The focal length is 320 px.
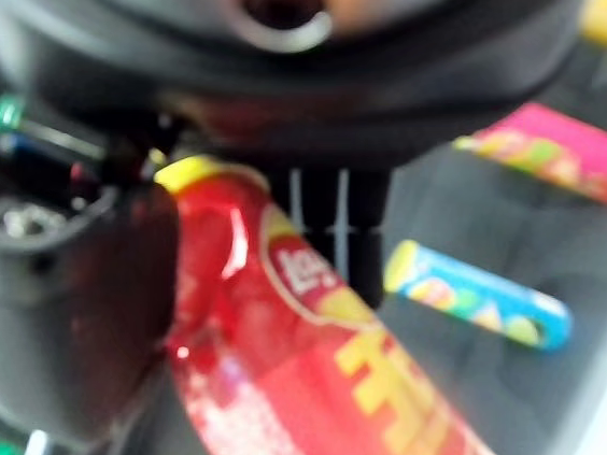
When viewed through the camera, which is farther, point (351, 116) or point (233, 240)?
point (233, 240)

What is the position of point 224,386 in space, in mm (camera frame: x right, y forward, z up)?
(-18, 74, -36)

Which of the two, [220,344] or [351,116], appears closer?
[351,116]

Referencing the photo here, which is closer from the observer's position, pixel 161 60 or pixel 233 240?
pixel 161 60

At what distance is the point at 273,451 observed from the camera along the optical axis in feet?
0.230

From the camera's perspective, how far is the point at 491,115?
0.197 feet

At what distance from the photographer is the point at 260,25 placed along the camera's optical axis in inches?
1.80

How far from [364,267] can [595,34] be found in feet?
1.167

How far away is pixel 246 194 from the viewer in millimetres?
89

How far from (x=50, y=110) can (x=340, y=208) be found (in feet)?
0.362

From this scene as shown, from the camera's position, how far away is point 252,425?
2.80 inches

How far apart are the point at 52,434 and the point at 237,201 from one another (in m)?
0.061

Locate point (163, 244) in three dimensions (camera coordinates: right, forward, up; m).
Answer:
(-0.027, 0.064, -0.003)

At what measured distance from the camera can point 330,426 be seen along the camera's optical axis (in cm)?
7.0

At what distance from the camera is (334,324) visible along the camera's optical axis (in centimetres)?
7.9

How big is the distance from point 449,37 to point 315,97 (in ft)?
0.069

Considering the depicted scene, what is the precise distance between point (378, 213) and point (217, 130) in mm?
80

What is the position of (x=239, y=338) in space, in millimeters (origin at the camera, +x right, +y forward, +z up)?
(-15, 76, -26)

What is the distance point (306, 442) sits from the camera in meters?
0.069

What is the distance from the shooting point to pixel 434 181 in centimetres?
44.9

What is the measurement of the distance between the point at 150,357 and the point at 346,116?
0.064 meters
